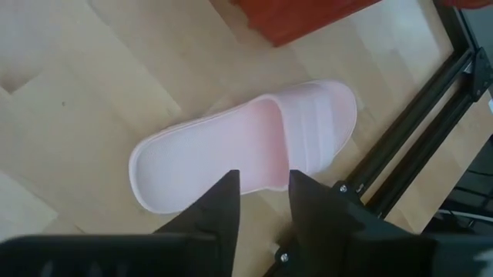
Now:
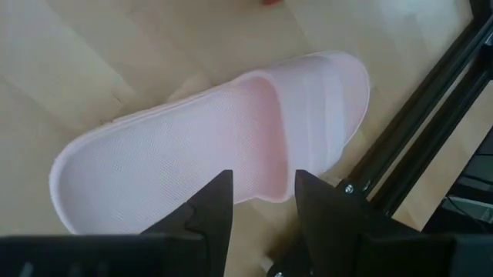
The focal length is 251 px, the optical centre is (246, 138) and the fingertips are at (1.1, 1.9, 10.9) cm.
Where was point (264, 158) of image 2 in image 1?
[271, 157]
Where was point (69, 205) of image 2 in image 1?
[142, 188]
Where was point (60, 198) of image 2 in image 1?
[136, 182]
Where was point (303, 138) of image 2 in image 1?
[300, 143]
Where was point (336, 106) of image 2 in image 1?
[327, 122]
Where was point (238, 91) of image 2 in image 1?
[253, 109]
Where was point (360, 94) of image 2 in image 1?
[350, 111]
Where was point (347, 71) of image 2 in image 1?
[336, 94]
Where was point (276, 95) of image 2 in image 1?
[281, 112]
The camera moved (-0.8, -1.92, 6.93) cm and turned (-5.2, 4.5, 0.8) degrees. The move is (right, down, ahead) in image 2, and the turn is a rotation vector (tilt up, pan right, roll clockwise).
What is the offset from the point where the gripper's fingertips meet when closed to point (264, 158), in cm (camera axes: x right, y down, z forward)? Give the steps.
Same point in image 1: (271, 157)
Lens distortion: small
With the camera's turn undone = (271, 157) rotated by (5.2, -4.5, -0.8) degrees = (251, 134)
Shift in y = 134 - 158 = -24 px
Pixels from centre = 134 - 138 = -4 px
Depth = (focal length * move down - pixels from centre * move ahead) / shift = (251 * (-1.92) - (-4) * 6.93) / (-24) = (-481.92 - (-27.72)) / (-24) = -454.2 / (-24) = 18.9 cm
Right of the camera = (x - centre x) * depth / focal length = (264 - 246) * 18.9 / 251 = 1.4 cm
Down from the camera = (y - centre y) * depth / focal length = (158 - 138) * 18.9 / 251 = 1.5 cm
From the fingertips = (right, down, depth) - fingertips = (1.4, 1.5, 18.9) - (1.1, 1.9, 10.9) = (0.3, -0.4, 8.0) cm
Would the fingertips close on that exact spot? no
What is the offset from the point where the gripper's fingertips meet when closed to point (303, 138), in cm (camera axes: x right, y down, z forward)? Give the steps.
Same point in image 1: (300, 143)
Lens distortion: small
With the camera's turn undone = (300, 143) rotated by (5.2, -4.5, -0.8) degrees = (280, 120)
Shift in x = 280 - 303 = -23 px
Pixels from centre = 280 - 246 = 34 px
Depth = (focal length * move right - pixels from centre * move ahead) / shift = (251 * (-0.8) - 34 * 6.93) / (-23) = (-200.8 - 235.62) / (-23) = -436.42 / (-23) = 19.0 cm
Right of the camera = (x - centre x) * depth / focal length = (303 - 246) * 19.0 / 251 = 4.3 cm
Down from the camera = (y - centre y) * depth / focal length = (138 - 138) * 19.0 / 251 = 0.0 cm
From the fingertips = (right, down, depth) - fingertips = (4.3, 0.0, 19.0) - (1.1, 1.9, 10.9) = (3.2, -1.9, 8.1) cm
Would the fingertips close on that exact spot? no
